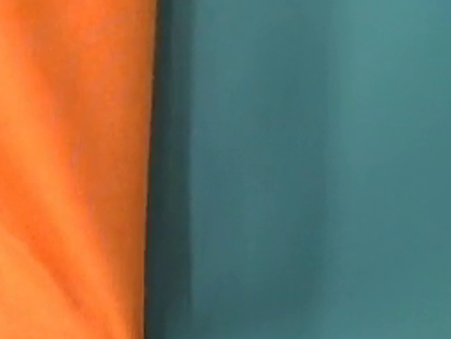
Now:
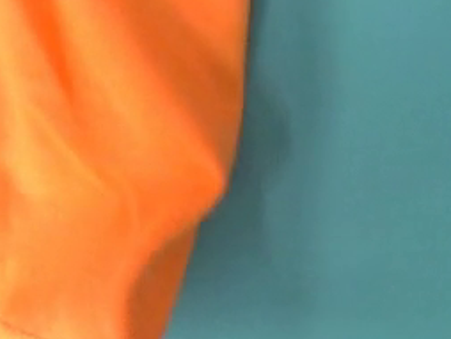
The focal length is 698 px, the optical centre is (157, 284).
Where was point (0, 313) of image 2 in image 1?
moved
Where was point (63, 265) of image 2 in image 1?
out of view
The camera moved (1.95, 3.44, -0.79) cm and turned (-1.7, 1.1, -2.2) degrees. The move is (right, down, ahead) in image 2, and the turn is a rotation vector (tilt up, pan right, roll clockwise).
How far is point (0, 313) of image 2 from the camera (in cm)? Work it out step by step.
Match in image 1: it moved, so can't triangulate
Depth by eye ≈ 15.6 cm
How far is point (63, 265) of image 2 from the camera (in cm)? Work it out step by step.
Match in image 1: out of view, so can't triangulate
Depth by eye ≈ 14.7 cm
